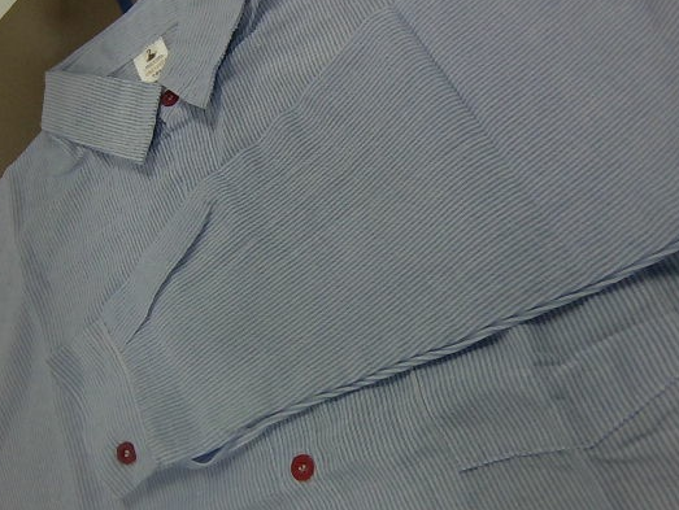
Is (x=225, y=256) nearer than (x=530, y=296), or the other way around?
(x=530, y=296)

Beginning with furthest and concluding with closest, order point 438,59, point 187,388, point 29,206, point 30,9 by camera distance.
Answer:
point 30,9 → point 29,206 → point 187,388 → point 438,59

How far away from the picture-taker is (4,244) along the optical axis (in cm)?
42.3

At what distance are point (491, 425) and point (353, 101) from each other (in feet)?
0.59

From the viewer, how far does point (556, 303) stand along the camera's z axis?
25.9 cm

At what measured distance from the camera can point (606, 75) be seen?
26.9 cm

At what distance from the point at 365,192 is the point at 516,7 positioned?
11.7 centimetres

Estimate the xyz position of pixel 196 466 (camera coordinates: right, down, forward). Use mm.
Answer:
(-76, 113, 322)

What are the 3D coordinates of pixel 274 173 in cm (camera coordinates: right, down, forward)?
(-3.7, -4.6, 34.1)

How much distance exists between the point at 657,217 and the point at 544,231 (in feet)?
0.15

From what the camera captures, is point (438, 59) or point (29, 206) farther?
point (29, 206)

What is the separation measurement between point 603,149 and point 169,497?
0.931 ft

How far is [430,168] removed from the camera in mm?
298

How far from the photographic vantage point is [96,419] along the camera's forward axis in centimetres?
35.9

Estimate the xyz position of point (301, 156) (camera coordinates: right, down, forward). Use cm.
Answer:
(-2.1, -5.5, 33.6)

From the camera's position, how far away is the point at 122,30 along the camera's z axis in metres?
0.41

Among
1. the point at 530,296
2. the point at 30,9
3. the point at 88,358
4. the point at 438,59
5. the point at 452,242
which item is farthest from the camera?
the point at 30,9

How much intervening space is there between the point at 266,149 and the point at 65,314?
0.17 meters

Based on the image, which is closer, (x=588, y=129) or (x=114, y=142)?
(x=588, y=129)

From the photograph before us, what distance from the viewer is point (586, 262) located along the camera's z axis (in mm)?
258

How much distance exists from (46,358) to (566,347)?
1.036 feet

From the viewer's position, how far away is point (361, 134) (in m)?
0.32

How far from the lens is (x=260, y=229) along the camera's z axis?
33.5 cm
